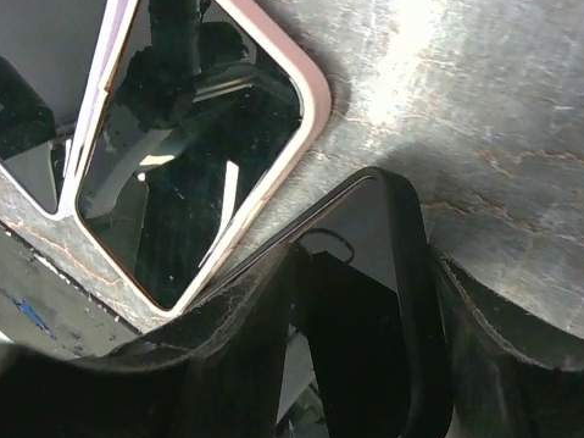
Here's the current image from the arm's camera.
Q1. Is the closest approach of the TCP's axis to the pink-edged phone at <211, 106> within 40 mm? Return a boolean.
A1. false

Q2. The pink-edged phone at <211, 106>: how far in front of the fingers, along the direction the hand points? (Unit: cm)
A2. Approx. 4.1 cm.

